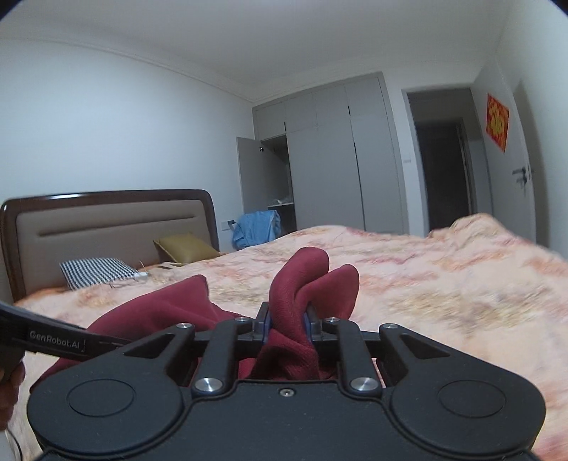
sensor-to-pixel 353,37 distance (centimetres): 217
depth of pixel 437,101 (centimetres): 290
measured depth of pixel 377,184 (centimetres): 276
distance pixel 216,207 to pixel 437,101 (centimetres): 329
